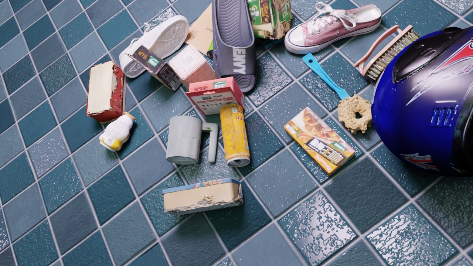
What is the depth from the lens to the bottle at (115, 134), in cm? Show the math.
Edges: (130, 114), (106, 148)
Physical size across the view ≈ 11.3 cm
Size in the image = √((130 − 106)² + (148 − 114)²) = 42 px
Focal length ≈ 340 px
Distance from the camera = focal length × physical size / size in the image = 340 × 11.3 / 42 = 91.5 cm
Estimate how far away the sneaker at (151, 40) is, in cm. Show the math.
Edges: (119, 63), (187, 19)
Physical size across the view ≈ 23.7 cm
Size in the image = √((187 − 119)² + (63 − 19)²) = 81 px
Distance from the camera = focal length × physical size / size in the image = 340 × 23.7 / 81 = 99.5 cm
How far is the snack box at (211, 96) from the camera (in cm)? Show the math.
Edges: (190, 100), (242, 92)
Physical size across the view ≈ 12.8 cm
Size in the image = √((242 − 190)² + (100 − 92)²) = 53 px
Distance from the camera = focal length × physical size / size in the image = 340 × 12.8 / 53 = 82.1 cm
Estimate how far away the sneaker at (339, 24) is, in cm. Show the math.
Edges: (284, 44), (380, 9)
Physical size across the view ≈ 25.0 cm
Size in the image = √((380 − 284)² + (44 − 9)²) = 102 px
Distance from the camera = focal length × physical size / size in the image = 340 × 25.0 / 102 = 83.3 cm
